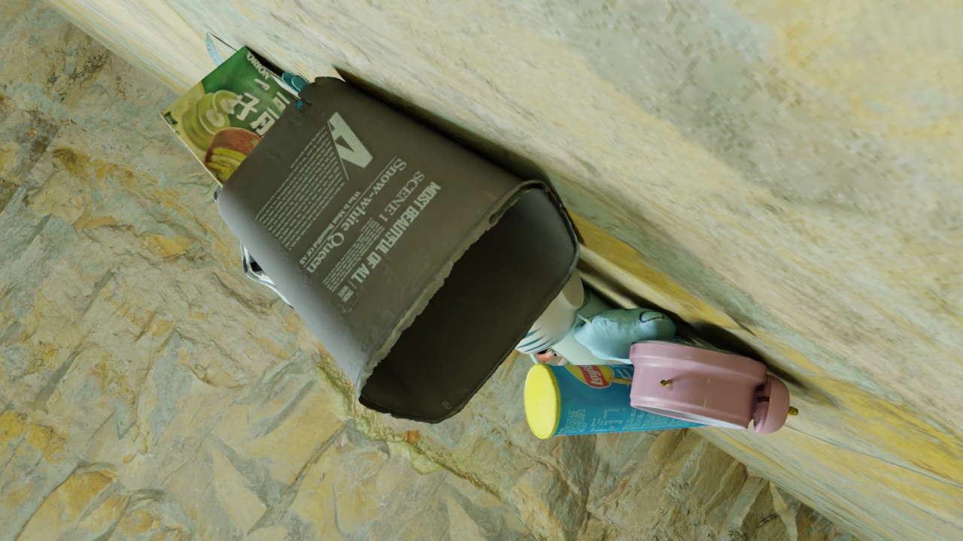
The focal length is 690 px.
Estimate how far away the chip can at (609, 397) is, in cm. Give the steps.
Opposite edges: (537, 437), (703, 425)
Actual span across the view ≈ 16.7 cm
Apparent span = sqrt((703 - 537)^2 + (437 - 425)^2) = 166 px
Distance from the camera = focal length * actual span / apparent span = 690 * 16.7 / 166 = 69.4 cm
